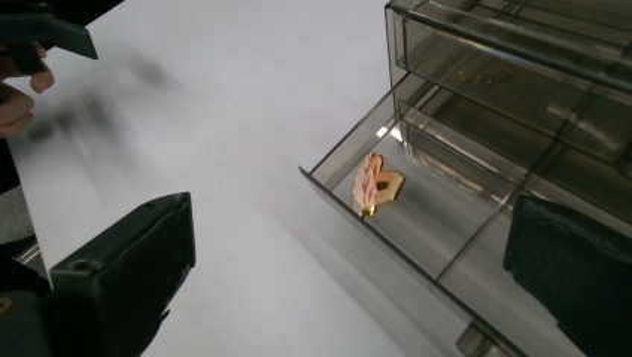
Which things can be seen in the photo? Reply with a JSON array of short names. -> ["drawer unit", "small gold and pink trinket", "white tabletop", "black gripper jaws", "hand", "black tool"]
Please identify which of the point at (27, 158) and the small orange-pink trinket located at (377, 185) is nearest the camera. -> small orange-pink trinket located at (377, 185)
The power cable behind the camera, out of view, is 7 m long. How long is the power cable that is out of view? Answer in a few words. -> 7 m long
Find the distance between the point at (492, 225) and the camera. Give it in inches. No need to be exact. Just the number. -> 7
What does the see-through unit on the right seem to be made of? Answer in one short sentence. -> It seems to be made of tinted clear plastic.
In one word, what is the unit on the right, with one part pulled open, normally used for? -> Storage
